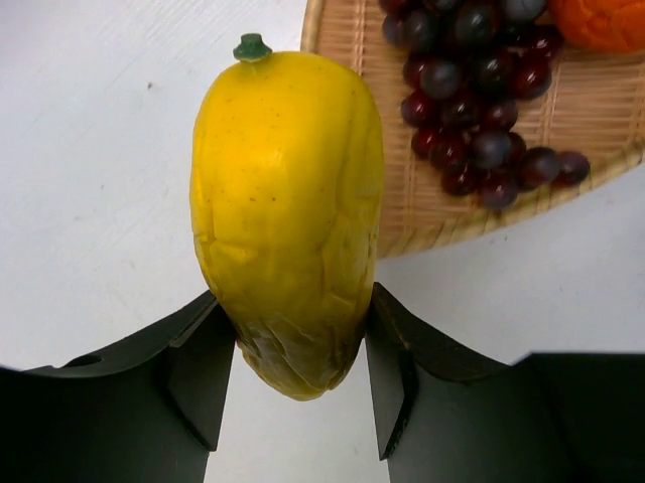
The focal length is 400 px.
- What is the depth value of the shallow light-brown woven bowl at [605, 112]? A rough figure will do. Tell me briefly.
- Its depth is about 22 centimeters.
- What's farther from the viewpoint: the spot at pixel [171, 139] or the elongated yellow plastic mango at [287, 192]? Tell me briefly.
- The spot at pixel [171, 139].
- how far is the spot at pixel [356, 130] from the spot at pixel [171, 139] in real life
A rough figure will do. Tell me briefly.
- Roughly 23 centimeters in a straight line.
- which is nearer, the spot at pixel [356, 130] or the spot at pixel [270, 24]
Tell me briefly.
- The spot at pixel [356, 130] is the nearer one.
